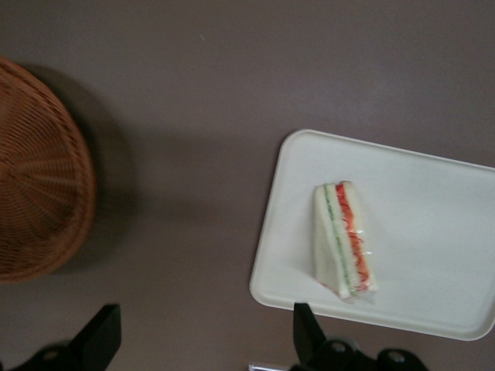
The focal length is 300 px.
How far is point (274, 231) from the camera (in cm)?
43.0
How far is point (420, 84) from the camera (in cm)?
38.1
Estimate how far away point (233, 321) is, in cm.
47.0
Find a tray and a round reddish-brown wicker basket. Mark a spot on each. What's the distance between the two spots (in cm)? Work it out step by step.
Tray: at (428, 210), depth ≈ 42.1 cm
Round reddish-brown wicker basket: at (47, 174), depth ≈ 40.0 cm
Gap in the image plane ≈ 52.6 cm
Depth gap = 42.1 − 40.0 = 2.1 cm
Total distance = √(gap in the image plane² + depth gap²) = √(52.6² + 2.1²) = 52.6 cm
